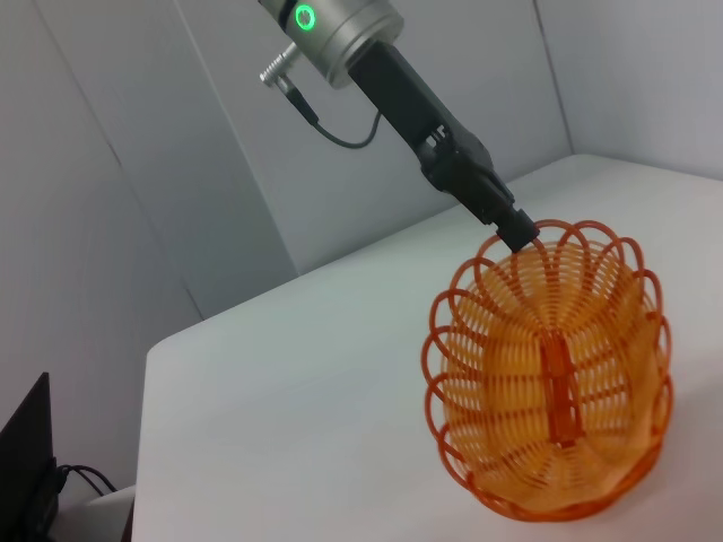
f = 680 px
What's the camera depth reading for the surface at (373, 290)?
72.2cm
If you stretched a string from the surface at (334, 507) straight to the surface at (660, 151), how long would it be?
52.8cm
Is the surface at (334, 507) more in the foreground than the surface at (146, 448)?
yes
